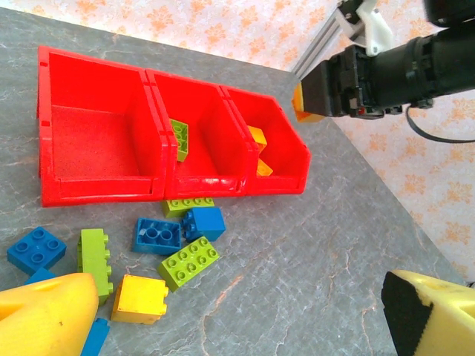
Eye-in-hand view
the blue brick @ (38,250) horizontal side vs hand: Left.
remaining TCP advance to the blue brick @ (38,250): 13 cm.
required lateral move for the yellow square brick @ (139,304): Left.
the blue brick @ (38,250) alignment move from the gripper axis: 17 cm left, 9 cm down.
